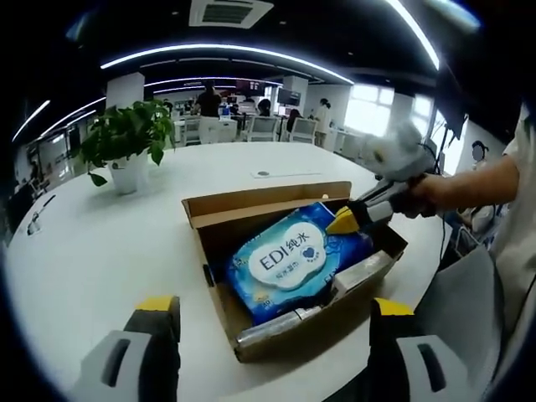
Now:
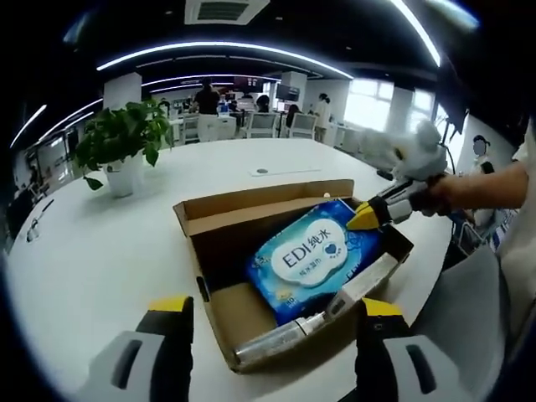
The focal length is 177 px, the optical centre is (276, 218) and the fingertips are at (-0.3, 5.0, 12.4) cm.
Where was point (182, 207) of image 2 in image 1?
[187, 203]
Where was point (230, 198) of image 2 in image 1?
[231, 198]
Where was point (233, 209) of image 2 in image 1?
[234, 208]
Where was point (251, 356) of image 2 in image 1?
[251, 341]
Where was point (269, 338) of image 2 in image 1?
[267, 327]
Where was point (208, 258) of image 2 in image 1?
[211, 249]
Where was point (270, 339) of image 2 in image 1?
[270, 327]
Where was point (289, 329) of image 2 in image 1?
[289, 319]
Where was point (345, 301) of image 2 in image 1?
[338, 289]
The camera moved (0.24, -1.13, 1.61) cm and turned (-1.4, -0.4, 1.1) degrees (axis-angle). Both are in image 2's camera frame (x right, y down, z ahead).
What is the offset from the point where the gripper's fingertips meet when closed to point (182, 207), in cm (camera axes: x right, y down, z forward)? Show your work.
In image 1: (187, 203)
Lens distortion: small
Without the rotation = (187, 203) rotated by (1.4, 0.4, -1.1) degrees = (188, 200)
Shift in y = 200 - 207 = -7 px, too small to triangulate
Depth ~ 30.4 cm
Right of the camera ~ -17.9 cm
Down from the camera ~ -2.2 cm
Offset = (right, down, depth) - fingertips = (-17.9, -2.2, 30.4) - (-0.3, 5.0, 12.4) = (-17.6, -7.2, 18.0) cm
Is that point where the fingertips would close? no
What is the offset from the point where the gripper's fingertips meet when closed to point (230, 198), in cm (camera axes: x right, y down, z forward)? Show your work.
In image 1: (231, 198)
Lens distortion: small
Without the rotation = (231, 198) rotated by (1.4, 0.4, -1.1) degrees = (232, 195)
Shift in y = 195 - 198 = -3 px, too small to triangulate
Depth ~ 35.8 cm
Right of the camera ~ -9.5 cm
Down from the camera ~ -4.1 cm
Offset = (right, down, depth) - fingertips = (-9.5, -4.1, 35.8) - (-0.3, 5.0, 12.4) = (-9.2, -9.1, 23.4) cm
Is that point where the fingertips would close? no
